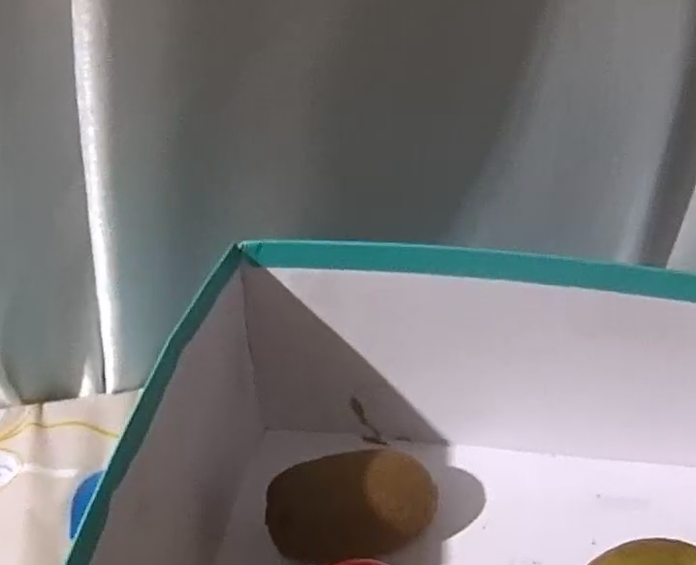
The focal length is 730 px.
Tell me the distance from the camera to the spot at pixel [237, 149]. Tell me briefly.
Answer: Somewhere near 322 mm.
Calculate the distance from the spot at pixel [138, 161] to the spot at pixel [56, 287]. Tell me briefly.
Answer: Just about 84 mm.
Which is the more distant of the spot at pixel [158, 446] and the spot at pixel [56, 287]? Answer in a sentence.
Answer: I'd go with the spot at pixel [56, 287].
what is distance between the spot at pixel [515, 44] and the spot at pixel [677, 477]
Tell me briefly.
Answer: ~225 mm
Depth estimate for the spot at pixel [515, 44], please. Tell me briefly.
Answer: Around 340 mm.
